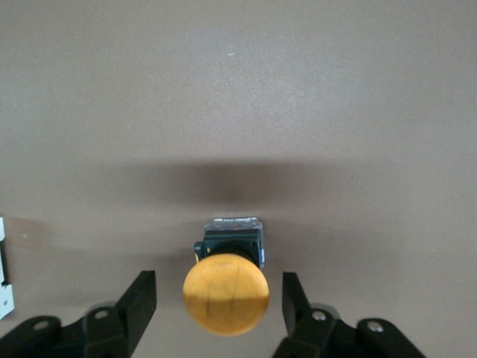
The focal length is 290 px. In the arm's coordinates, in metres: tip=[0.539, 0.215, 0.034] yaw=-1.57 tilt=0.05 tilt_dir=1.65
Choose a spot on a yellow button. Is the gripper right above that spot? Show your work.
Yellow button: pixel (226, 292)
Where the gripper would land: (221, 285)
Error right in the picture ≈ 0.006 m
Error up in the picture ≈ 0.015 m (measured parallel to the ground, though from here the point appears below the landing spot)
Picture right, in the arm's axes = (cos(yaw), sin(yaw)) = (cos(-1.57), sin(-1.57)) = (0.001, -1.000)
Picture up, in the arm's axes = (-sin(yaw), cos(yaw)) = (1.000, 0.001)
Move = error right × picture right + error up × picture up = 0.006 × (0.001, -1.000) + 0.015 × (1.000, 0.001) = (0.015, -0.006) m
Target = tip + move = (0.539, 0.215) + (0.015, -0.006) = (0.554, 0.209) m
Distance to move = √(0.015² + (-0.006)²) = 0.016 m
Lined up (within 0.02 m)? 0.016 < 0.02, so yes
